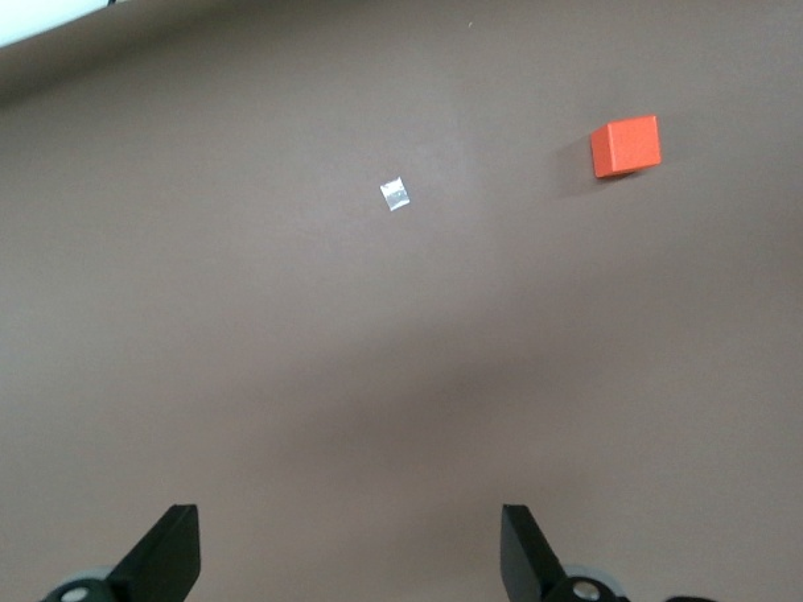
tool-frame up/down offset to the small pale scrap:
16.4 cm up.
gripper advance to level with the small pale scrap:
41.5 cm.
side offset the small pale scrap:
2.3 cm to the right.
